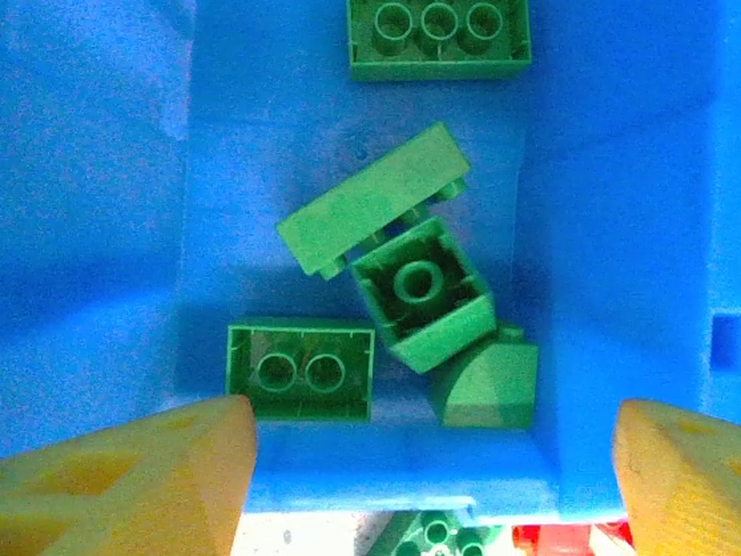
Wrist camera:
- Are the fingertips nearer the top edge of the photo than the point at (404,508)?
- Yes.
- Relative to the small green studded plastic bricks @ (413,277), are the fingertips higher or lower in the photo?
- In the photo, the fingertips appear lower than the small green studded plastic bricks @ (413,277).
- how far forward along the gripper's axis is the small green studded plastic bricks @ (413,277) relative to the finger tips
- Estimated 0.078 m.
